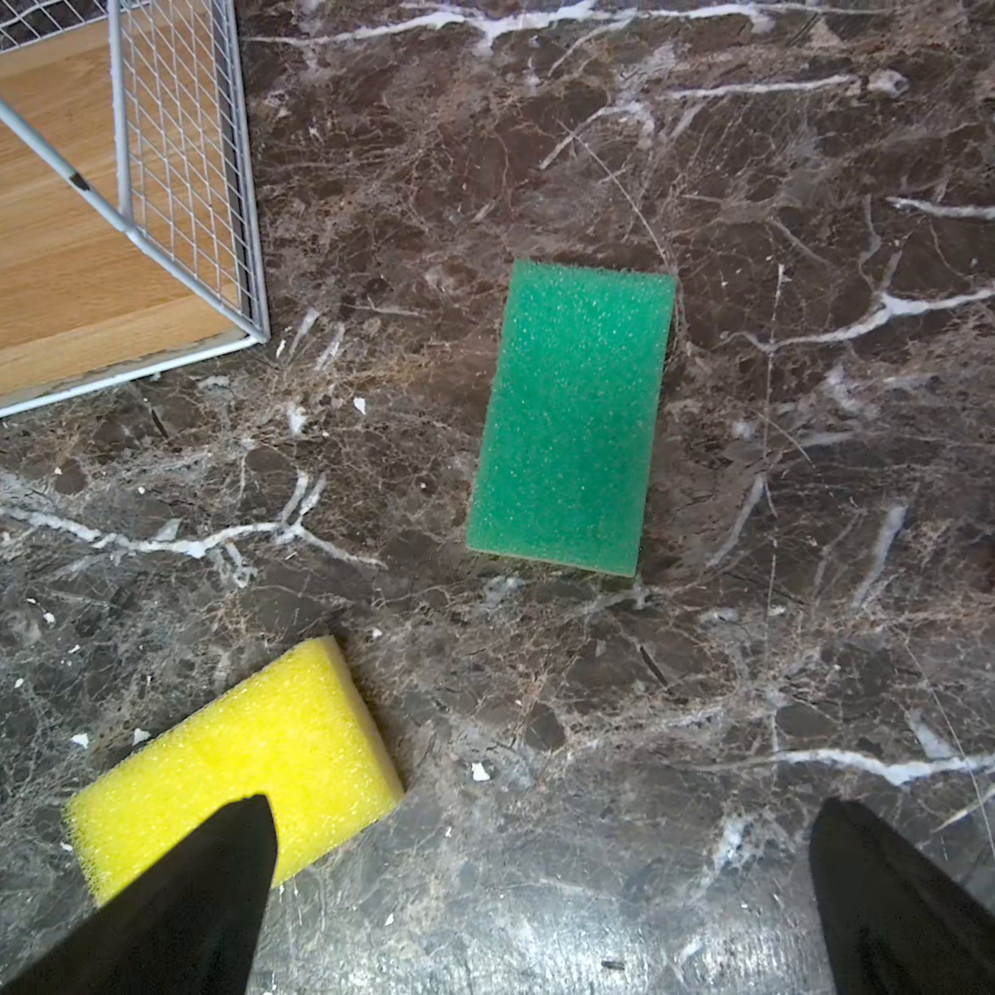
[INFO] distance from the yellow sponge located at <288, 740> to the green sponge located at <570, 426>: 155 mm
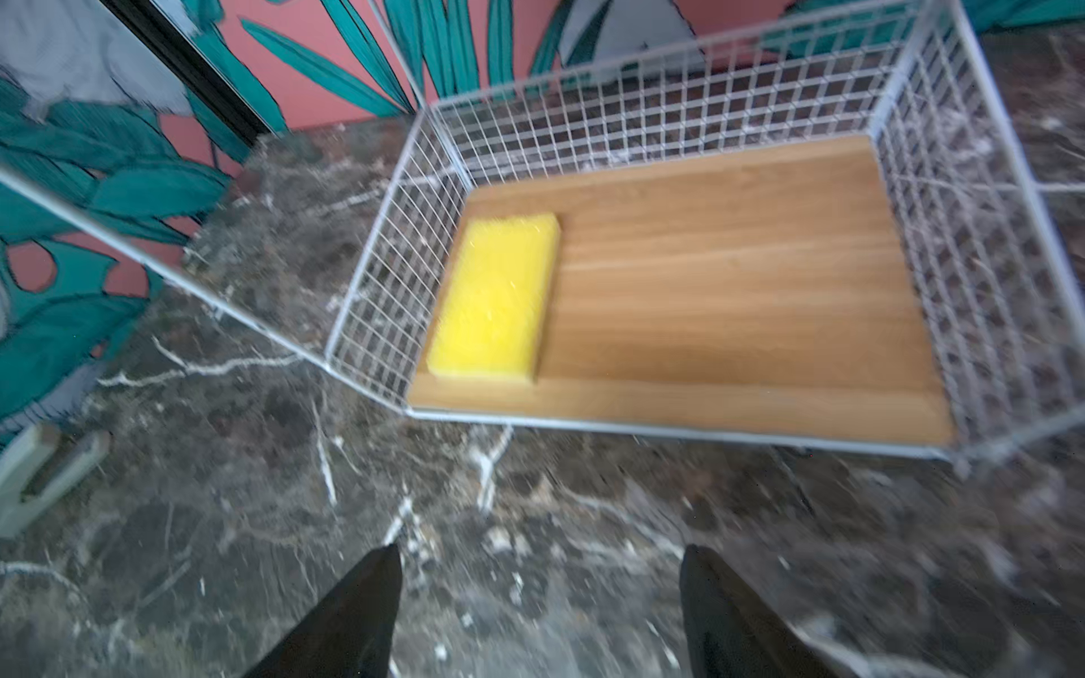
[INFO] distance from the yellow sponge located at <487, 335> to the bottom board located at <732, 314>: 146 mm
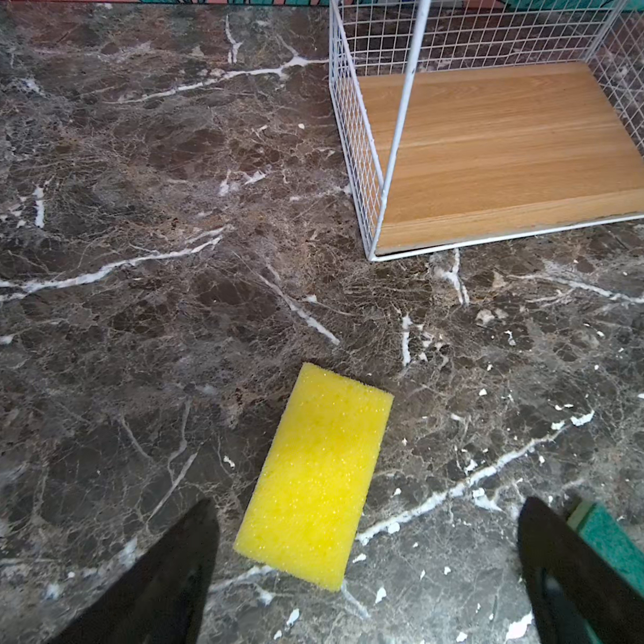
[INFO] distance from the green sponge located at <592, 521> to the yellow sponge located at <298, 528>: 190 mm
